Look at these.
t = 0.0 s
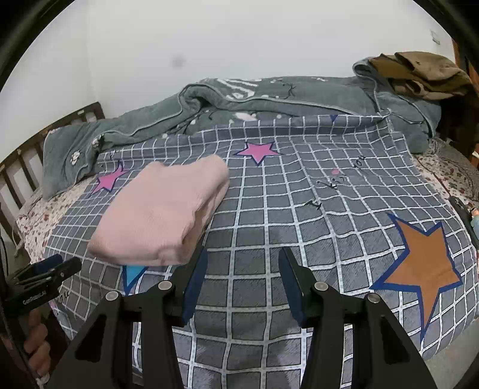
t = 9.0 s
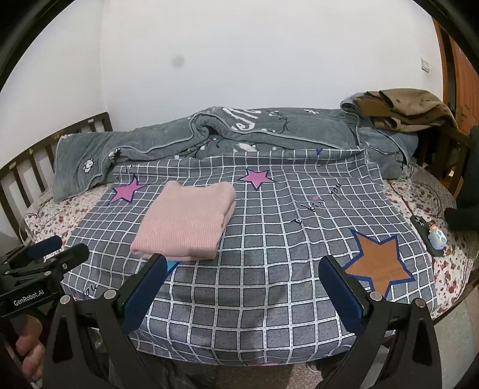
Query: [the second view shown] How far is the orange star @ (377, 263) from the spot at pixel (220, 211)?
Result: About 33.4 centimeters
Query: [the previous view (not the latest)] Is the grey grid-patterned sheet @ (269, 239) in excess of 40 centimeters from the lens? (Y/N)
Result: N
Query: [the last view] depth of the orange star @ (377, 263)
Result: About 27.2 centimeters
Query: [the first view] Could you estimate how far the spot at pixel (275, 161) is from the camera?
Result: About 41.7 centimeters
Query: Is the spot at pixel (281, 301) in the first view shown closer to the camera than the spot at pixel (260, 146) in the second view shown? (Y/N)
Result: Y
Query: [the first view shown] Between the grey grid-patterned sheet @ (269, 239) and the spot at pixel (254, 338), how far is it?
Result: About 12.4 centimeters
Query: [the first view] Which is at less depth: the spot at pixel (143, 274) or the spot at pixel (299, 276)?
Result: The spot at pixel (299, 276)
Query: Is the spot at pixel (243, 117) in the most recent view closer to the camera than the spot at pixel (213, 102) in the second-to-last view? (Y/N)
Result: N
